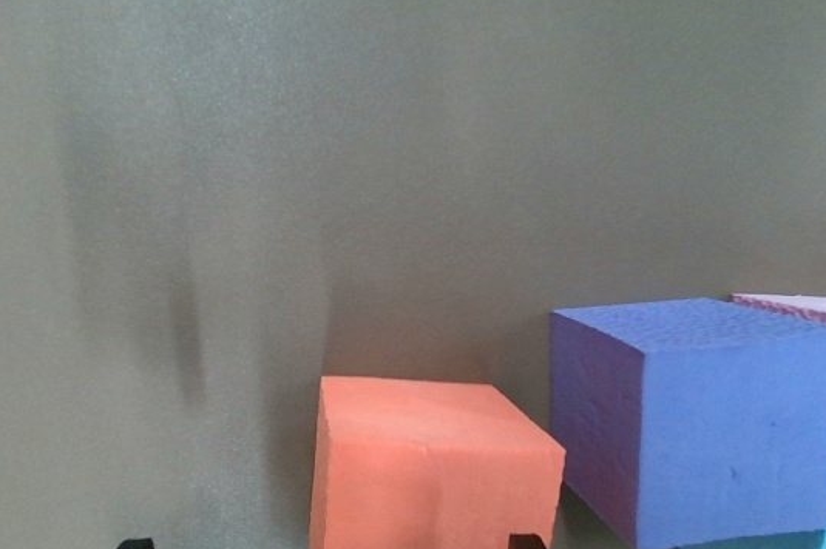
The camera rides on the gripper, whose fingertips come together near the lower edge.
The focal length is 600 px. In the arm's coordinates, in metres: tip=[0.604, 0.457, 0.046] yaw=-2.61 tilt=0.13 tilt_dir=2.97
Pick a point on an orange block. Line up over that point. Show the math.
Orange block: at (431, 512)
Where the gripper would land: (333, 546)
Gap right in the picture ≈ 0.024 m
Gap up in the picture ≈ 0.016 m
Picture right, in the arm's axes = (cos(yaw), sin(yaw)) = (cos(-2.61), sin(-2.61)) = (-0.862, -0.507)
Picture up, in the arm's axes = (-sin(yaw), cos(yaw)) = (0.507, -0.862)
Move = gap right · picture right + gap up · picture up = 0.024 · (-0.862, -0.507) + 0.016 · (0.507, -0.862) = (-0.013, -0.026) m
Goal = tip + move = (0.604, 0.457) + (-0.013, -0.026) = (0.591, 0.431) m
Distance to move = √((-0.013)² + (-0.026)²) = 0.029 m
Lined up to begin with (within 0.02 m)? 0.029 ≥ 0.02, so no
